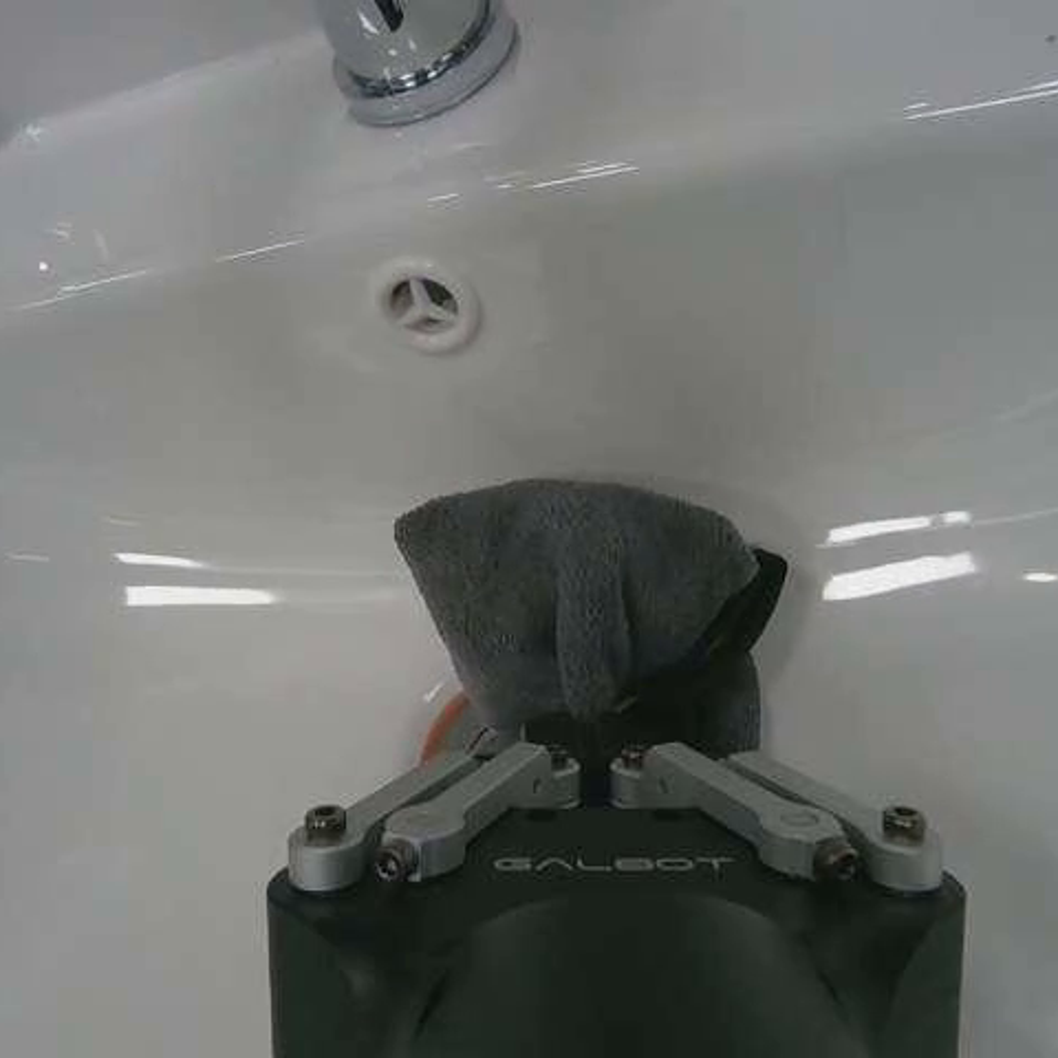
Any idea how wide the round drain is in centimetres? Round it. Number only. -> 3
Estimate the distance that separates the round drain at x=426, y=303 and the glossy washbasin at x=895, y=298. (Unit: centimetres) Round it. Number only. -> 12
